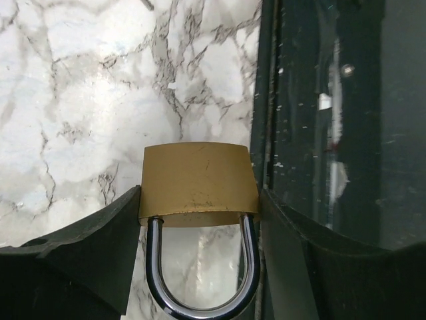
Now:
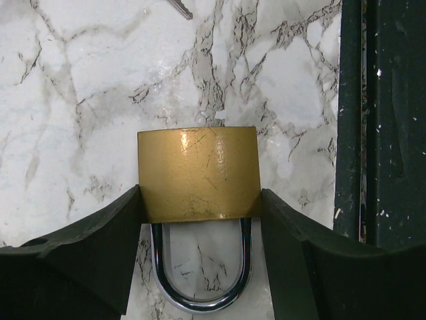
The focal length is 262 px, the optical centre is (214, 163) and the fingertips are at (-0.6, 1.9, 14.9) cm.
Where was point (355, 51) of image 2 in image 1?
[267, 55]
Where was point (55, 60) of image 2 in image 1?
[32, 22]
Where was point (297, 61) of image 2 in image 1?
[228, 55]
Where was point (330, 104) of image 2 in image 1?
[249, 87]
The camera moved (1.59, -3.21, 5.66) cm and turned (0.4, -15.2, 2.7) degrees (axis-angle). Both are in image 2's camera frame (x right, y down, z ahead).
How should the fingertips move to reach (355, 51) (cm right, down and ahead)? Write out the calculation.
Same point in image 1: (267, 55)
Lens distortion: small, but the point shifts too little to triangulate reliably
Depth by eye ≈ 16.8 cm
Right of the camera = (x − centre x) × depth / focal length = (355 − 214) × 16.8 / 262 = 9.0 cm
Down from the camera = (y − centre y) × depth / focal length = (51 − 163) × 16.8 / 262 = -7.2 cm
Offset = (right, down, depth) − fingertips = (9.0, -7.2, 16.8) − (-0.6, 1.9, 14.9) = (9.6, -9.1, 1.9) cm
Would closing now pinch that exact spot? no
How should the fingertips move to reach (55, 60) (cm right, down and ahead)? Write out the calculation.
Same point in image 1: (32, 22)
Lens distortion: small
With the camera's turn undone = (32, 22) rotated by (-0.4, 15.2, -2.7) degrees = (116, 49)
Disparity in x = 116 − 55 = 61 px
Pixels from centre = 116 − 214 = -98 px
Depth = (focal length × move right − pixels from centre × move ahead) / disparity = (262 × 1.59 − (-98) × 5.66) / 61 = (416.58 − (-554.68)) / 61 = 971.26 / 61 = 15.9 cm
Right of the camera ≈ -9.8 cm
Down from the camera ≈ -6.3 cm
Offset = (right, down, depth) − fingertips = (-9.8, -6.3, 15.9) − (-0.6, 1.9, 14.9) = (-9.2, -8.2, 1.0) cm
Would closing now pinch that exact spot? no
